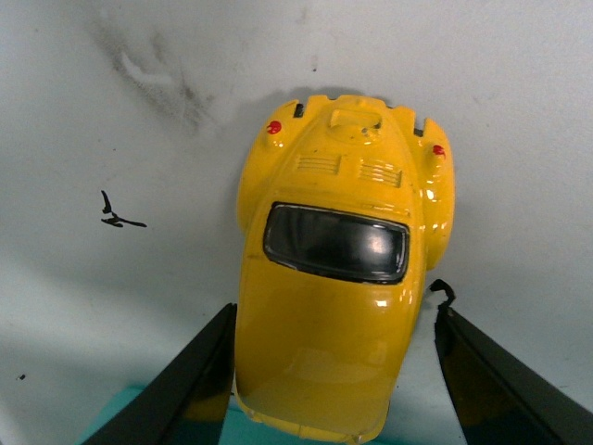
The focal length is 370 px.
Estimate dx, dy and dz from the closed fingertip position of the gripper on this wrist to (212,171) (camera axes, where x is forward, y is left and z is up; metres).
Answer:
(0.002, 0.032, 0.037)

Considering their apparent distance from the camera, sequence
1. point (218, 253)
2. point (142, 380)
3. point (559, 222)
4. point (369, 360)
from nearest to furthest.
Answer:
point (369, 360) → point (559, 222) → point (218, 253) → point (142, 380)

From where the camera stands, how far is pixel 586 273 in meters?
0.099

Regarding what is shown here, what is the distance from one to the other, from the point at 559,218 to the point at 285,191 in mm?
72

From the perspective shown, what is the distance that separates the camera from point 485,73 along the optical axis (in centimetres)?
8.1

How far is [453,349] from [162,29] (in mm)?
103

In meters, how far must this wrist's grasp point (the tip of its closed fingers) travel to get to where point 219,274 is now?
0.040

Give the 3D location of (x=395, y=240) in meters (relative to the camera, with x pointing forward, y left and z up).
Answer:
(0.068, -0.018, -0.002)

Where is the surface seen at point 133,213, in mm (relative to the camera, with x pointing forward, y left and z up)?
(115, 51, 4)

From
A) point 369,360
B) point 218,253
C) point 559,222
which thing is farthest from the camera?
point 218,253

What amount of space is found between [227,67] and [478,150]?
0.064 metres

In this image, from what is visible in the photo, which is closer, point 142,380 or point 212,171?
point 212,171

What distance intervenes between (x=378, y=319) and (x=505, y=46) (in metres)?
0.063

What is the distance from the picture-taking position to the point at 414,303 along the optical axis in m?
0.072

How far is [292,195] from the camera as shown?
0.229 ft

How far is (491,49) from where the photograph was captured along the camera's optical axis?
78 millimetres

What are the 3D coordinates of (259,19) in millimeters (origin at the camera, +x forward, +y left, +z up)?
(84, 8, 47)

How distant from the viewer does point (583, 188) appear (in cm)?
8.9

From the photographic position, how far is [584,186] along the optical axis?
0.088 meters

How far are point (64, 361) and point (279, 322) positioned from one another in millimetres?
138

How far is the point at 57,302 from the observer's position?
142 millimetres

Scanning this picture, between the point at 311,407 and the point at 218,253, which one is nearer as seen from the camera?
the point at 311,407

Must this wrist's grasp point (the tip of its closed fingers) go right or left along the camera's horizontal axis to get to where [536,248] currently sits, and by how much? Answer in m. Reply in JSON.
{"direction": "right", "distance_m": 0.055}

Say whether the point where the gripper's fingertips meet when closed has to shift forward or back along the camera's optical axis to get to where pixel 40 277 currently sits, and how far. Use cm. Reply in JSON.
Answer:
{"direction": "forward", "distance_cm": 3.5}

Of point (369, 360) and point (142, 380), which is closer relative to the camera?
point (369, 360)

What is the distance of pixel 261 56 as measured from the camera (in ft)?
0.287

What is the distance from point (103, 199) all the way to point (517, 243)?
121mm
